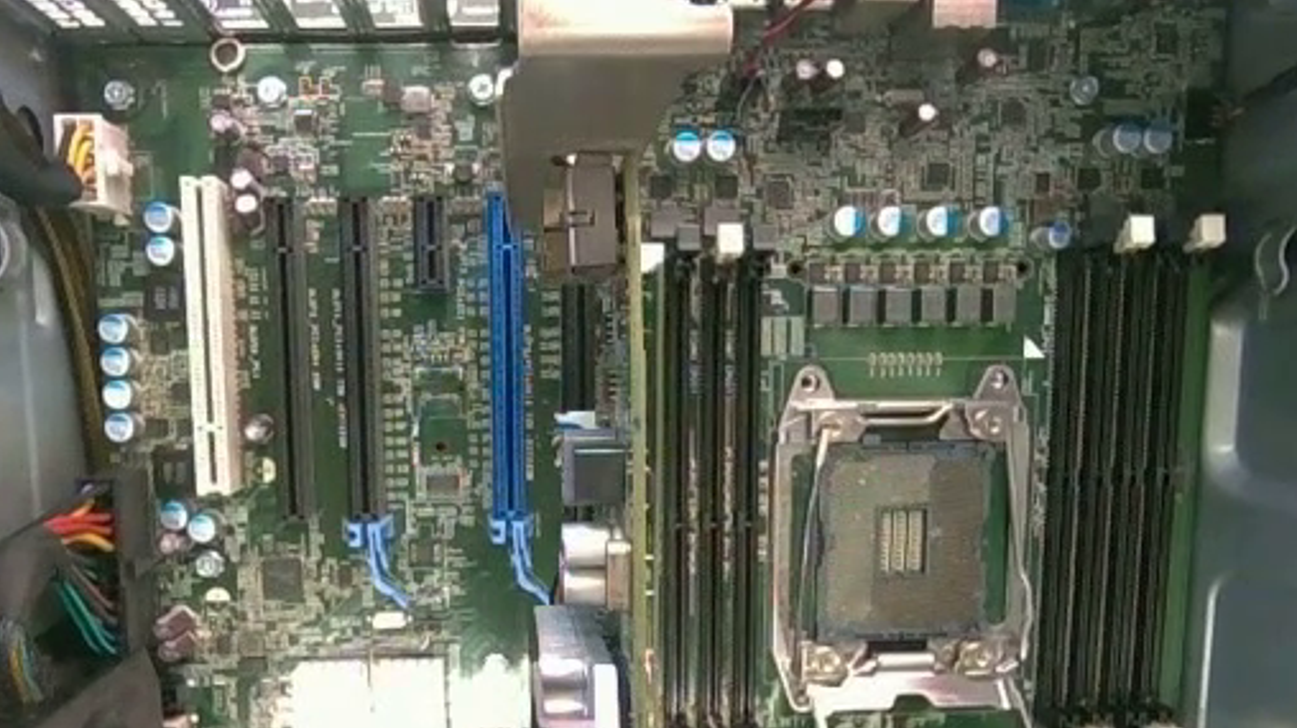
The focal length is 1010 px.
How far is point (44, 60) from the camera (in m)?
0.27
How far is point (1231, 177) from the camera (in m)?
0.28
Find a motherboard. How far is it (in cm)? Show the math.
Position in the image: (343, 366)
Opposite edges: (159, 533), (1193, 457)
Size in pixels = sqrt((1193 - 159)^2 + (533 - 457)^2) = 1037 px
Physical size: about 30.4 cm
Depth = focal length * physical size / size in pixels = 1010 * 30.4 / 1037 = 29.6 cm
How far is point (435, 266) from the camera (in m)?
0.28
